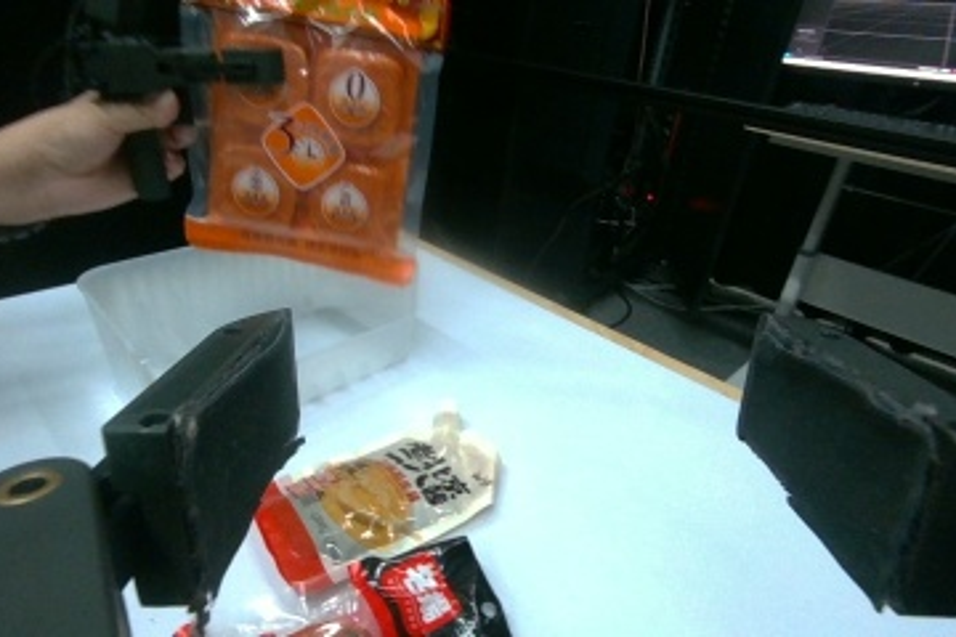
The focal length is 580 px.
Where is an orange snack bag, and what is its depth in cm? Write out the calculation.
Location: (312, 165)
Edge pixels: (203, 141), (428, 141)
Apparent size = 428 - 203 = 225 px
Actual size ≈ 16.5 cm
Distance from the camera = focal length · actual size / apparent size = 580 · 16.5 / 225 = 42.5 cm
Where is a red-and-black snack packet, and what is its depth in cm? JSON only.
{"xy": [426, 587], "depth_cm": 30.6}
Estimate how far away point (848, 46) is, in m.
1.332
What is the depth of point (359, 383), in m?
0.484
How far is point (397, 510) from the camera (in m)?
0.350
